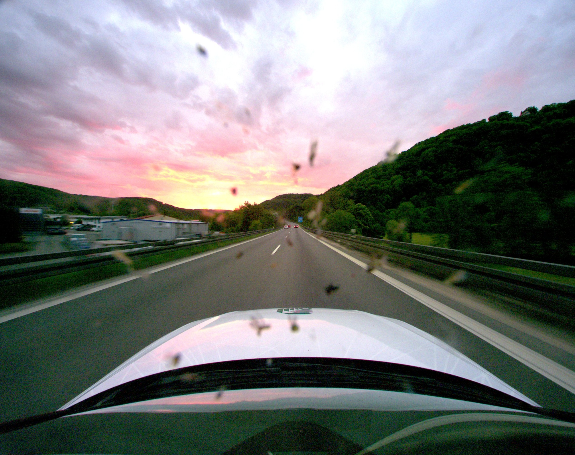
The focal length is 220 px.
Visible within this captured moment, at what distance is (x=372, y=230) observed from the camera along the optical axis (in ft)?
214

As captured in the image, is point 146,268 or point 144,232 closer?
point 146,268

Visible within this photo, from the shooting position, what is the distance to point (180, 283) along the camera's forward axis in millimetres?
6016

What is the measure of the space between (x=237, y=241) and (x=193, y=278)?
15.6m

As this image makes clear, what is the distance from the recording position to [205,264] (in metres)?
8.99

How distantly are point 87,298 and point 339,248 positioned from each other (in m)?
12.4

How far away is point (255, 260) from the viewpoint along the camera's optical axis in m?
9.87

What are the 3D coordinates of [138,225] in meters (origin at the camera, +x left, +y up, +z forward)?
(32.07, 0.08, 45.08)

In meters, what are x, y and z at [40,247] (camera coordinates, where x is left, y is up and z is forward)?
(45.10, -3.72, 38.64)

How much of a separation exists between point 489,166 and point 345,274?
57099mm

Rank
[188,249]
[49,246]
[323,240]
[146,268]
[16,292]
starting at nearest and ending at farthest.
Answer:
[16,292]
[146,268]
[188,249]
[323,240]
[49,246]

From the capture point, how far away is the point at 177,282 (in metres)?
6.12

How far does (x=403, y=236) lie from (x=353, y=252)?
1875 inches

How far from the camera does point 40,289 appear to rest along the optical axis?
507 cm

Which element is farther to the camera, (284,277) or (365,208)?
(365,208)

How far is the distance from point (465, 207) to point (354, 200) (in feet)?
110

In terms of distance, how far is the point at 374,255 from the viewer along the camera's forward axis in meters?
10.9

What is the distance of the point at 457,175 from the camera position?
45.6 meters

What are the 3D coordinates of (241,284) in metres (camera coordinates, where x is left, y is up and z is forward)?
(1.38, -1.58, 5.92)

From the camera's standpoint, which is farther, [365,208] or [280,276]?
[365,208]

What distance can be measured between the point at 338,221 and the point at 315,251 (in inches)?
1932

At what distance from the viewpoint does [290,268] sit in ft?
25.9

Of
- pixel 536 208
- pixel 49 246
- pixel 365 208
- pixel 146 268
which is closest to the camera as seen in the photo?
pixel 146 268
